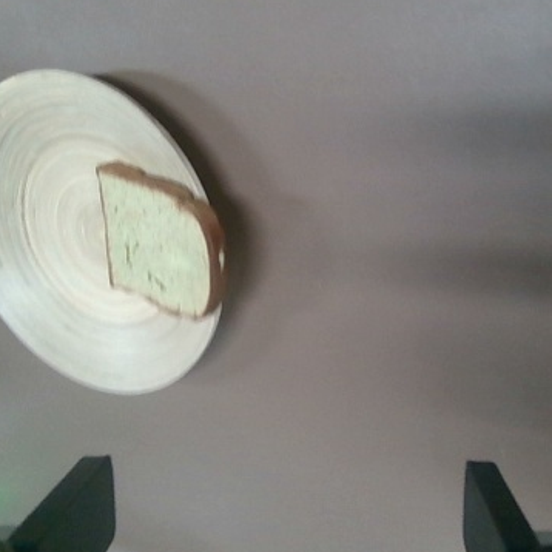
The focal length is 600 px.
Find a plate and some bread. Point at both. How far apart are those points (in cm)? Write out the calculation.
Plate: at (40, 131), depth ≈ 53.2 cm
Bread: at (164, 232), depth ≈ 47.8 cm
Gap across the image ≈ 15.7 cm
Depth gap = 53.2 - 47.8 = 5.4 cm
Distance = √(gap across the image² + depth gap²) = √(15.7² + 5.4²) = 16.6 cm
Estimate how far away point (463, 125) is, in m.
0.412
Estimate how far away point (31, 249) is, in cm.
59.6
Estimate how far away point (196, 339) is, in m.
0.526
